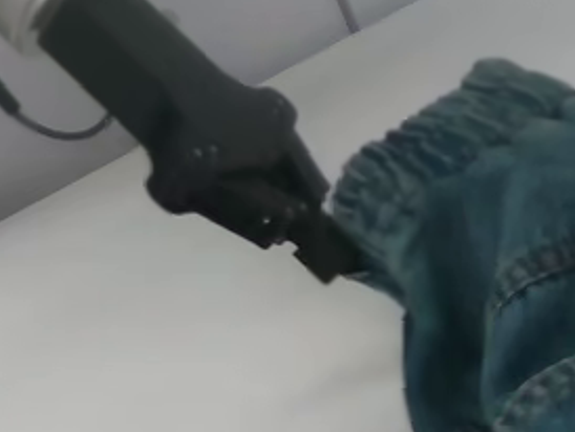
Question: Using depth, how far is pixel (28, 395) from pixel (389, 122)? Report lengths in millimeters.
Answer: Straight line: 246mm.

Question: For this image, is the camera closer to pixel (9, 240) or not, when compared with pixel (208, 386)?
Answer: No.

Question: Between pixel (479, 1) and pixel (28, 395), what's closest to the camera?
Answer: Pixel (28, 395).

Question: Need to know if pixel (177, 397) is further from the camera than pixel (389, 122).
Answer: No.

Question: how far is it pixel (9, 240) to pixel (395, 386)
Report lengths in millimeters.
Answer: It comes to 363mm.

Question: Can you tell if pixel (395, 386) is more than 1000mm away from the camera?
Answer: No.

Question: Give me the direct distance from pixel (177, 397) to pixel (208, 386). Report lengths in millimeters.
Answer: Around 15mm, point to point.

